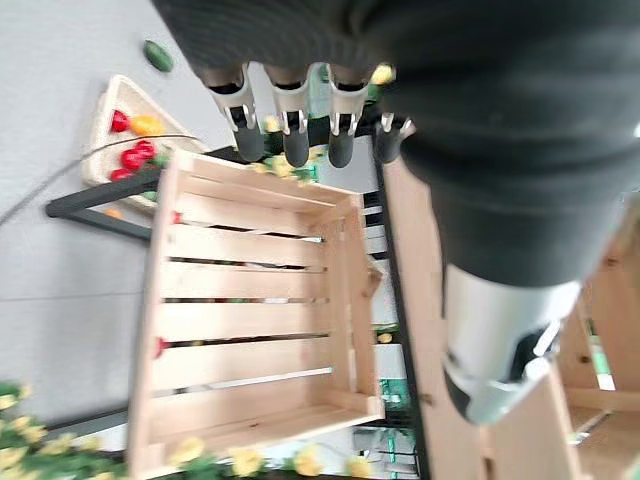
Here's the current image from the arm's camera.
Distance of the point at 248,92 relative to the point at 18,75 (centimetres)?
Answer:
~94.7 cm
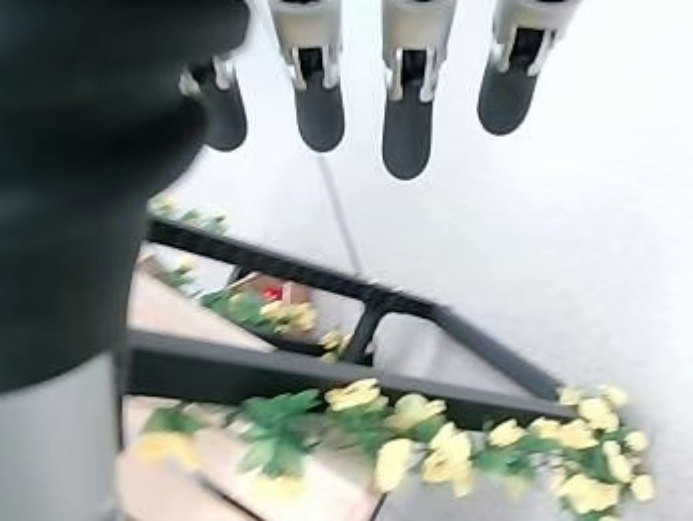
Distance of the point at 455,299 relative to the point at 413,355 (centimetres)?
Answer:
~12.5 cm
